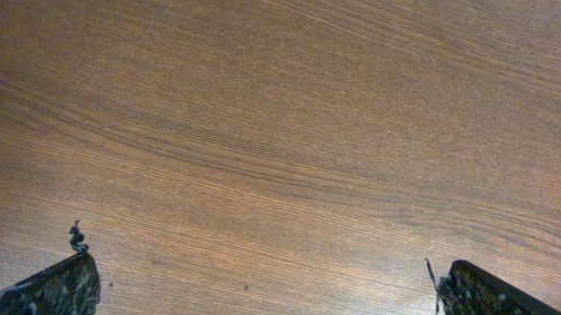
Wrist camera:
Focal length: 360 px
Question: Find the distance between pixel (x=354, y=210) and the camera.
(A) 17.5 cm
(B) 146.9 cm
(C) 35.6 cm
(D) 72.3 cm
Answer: C

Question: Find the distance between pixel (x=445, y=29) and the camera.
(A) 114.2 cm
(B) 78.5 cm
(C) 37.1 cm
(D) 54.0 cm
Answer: C

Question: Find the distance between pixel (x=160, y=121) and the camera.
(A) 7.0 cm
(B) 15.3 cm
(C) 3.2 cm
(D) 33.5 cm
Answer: D

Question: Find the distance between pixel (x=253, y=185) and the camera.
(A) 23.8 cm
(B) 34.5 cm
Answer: B

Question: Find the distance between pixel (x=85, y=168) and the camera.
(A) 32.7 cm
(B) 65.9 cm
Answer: A

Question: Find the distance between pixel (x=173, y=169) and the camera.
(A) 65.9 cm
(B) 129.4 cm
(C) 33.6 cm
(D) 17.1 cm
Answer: C

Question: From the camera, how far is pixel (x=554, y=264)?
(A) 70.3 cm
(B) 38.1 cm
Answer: B

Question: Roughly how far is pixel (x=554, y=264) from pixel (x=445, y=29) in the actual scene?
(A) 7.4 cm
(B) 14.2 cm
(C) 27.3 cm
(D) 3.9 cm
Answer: C

